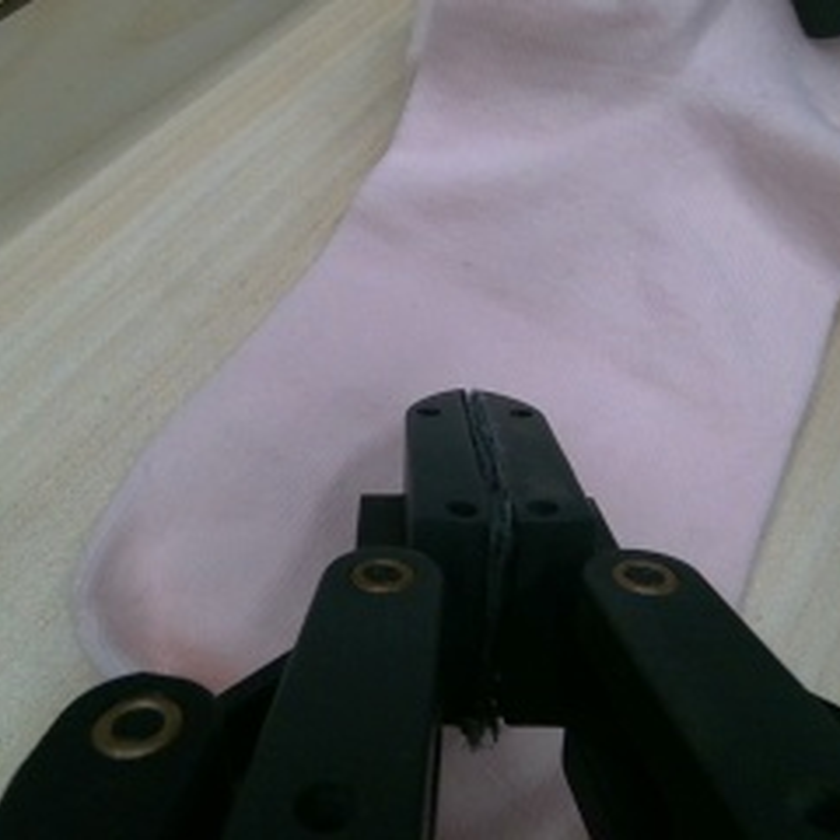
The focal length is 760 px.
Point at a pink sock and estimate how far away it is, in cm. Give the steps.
Pixel: (663, 166)
Edges: (345, 226), (768, 499)
Apparent span = √((768 − 345)² + (499 − 226)²) = 503 px
True span ≈ 8.3 cm
Distance from the camera = focal length × true span / apparent span = 760 × 8.3 / 503 = 12.5 cm
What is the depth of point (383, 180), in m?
0.137
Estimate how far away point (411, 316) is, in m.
0.116
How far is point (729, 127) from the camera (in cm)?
13.3
